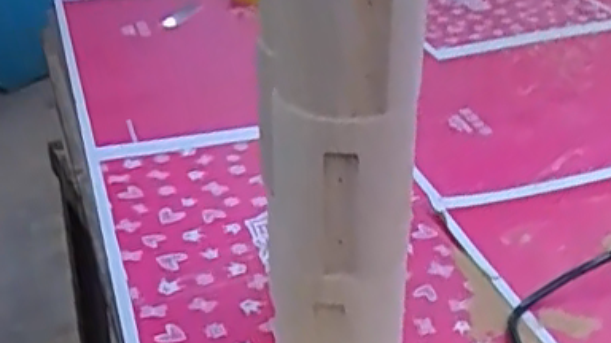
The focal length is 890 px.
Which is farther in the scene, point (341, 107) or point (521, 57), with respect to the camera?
point (521, 57)

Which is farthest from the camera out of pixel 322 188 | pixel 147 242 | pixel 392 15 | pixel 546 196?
pixel 546 196

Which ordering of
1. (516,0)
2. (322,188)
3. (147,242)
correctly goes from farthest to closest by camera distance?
1. (516,0)
2. (147,242)
3. (322,188)

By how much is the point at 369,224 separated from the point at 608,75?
2.132ft

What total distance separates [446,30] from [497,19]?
0.267 feet

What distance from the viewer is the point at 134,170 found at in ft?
2.77

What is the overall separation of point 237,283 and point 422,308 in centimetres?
13.9

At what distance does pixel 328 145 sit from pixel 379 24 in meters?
0.07

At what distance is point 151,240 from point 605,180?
1.347 ft

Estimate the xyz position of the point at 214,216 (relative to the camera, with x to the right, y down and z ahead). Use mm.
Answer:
(-76, 38, 755)

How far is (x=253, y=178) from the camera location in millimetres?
816

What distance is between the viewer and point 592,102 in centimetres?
98.5

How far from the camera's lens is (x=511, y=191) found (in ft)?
2.61

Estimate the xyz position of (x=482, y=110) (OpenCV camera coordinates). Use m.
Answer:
(0.192, -0.066, 0.949)

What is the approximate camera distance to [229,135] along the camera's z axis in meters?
0.89

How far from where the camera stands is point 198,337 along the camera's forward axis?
618mm

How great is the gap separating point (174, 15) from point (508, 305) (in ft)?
2.58

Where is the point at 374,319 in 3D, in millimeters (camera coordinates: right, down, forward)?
(41, 88, 530)

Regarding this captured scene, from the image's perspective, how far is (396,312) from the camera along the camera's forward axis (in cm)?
53.5

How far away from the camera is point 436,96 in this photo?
3.103 ft

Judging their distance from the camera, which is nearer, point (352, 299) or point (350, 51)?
point (350, 51)

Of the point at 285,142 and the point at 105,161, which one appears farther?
the point at 105,161

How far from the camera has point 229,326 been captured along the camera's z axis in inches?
24.79
